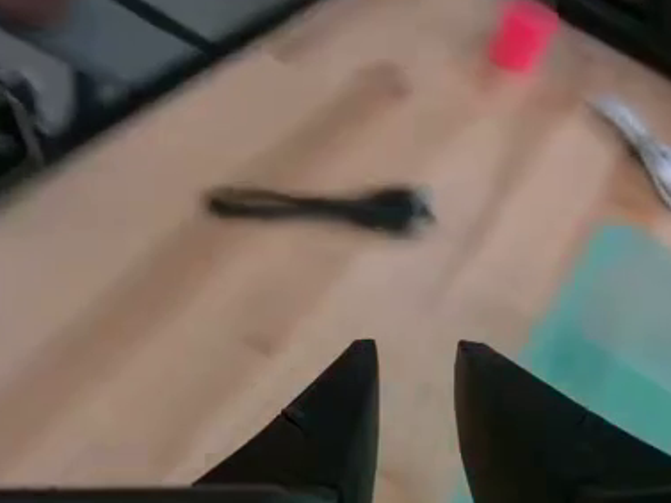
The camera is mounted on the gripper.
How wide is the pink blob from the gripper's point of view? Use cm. 3.8 cm
